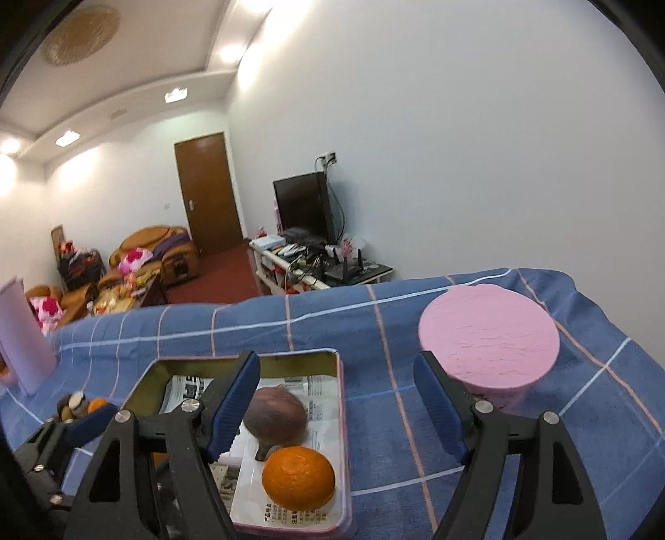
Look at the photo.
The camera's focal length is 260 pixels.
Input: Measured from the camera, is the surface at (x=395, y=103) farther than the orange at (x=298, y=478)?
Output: Yes
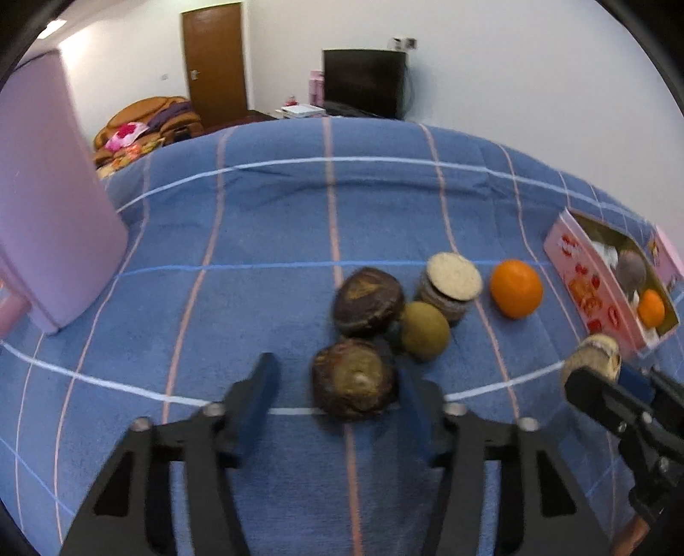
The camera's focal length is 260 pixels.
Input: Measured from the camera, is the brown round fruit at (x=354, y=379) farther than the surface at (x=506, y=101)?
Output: No
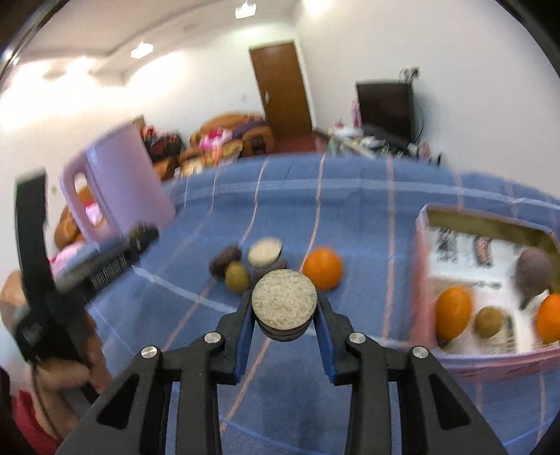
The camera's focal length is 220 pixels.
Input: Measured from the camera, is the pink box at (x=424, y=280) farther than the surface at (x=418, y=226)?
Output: No
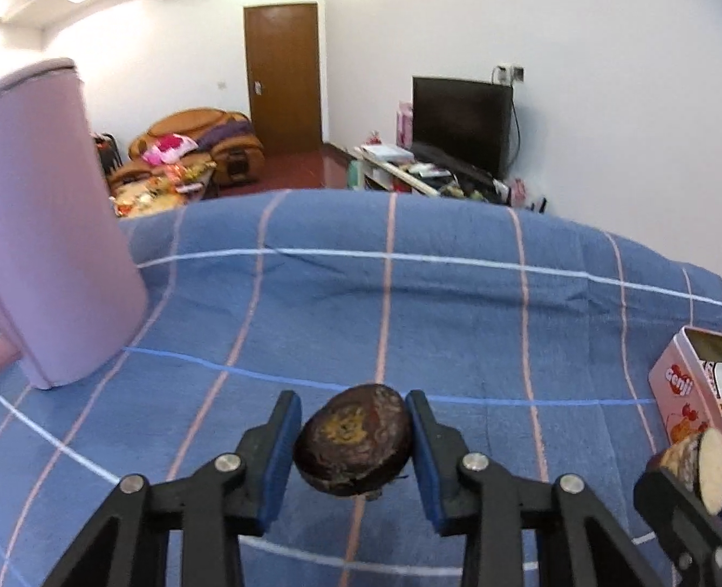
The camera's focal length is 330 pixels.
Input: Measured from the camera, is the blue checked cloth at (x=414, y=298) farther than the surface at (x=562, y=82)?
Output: No
